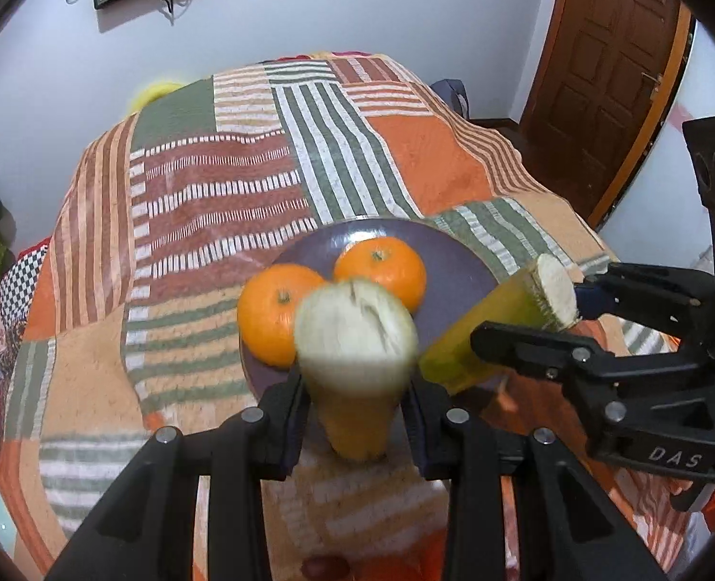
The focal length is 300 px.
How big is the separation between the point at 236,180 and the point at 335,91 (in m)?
0.219

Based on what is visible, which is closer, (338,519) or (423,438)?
(423,438)

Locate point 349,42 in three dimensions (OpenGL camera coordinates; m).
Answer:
(-0.034, 0.997, -0.875)

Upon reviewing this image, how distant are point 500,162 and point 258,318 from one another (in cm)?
37.4

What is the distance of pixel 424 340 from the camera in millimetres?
201

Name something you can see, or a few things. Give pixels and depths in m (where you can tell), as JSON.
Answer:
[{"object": "quilt", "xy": [212, 205], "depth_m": 0.252}, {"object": "purple plate", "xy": [456, 273], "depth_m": 0.222}, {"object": "small dark red fruit", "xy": [324, 567]}, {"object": "wooden door", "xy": [601, 81]}]

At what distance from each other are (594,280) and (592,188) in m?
1.912

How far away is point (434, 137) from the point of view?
13.22 inches

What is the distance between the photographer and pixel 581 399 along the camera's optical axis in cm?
6.7

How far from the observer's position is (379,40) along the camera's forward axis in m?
0.911

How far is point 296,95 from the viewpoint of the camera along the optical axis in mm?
343

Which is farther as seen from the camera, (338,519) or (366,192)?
(366,192)

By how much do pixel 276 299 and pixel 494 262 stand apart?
0.614 feet

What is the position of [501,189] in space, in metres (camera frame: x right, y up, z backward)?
(0.180, 0.126, -0.323)

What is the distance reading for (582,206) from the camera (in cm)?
134.3

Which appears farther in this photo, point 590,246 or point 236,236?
point 590,246

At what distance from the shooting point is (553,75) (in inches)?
45.63

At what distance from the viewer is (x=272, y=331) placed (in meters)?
0.161
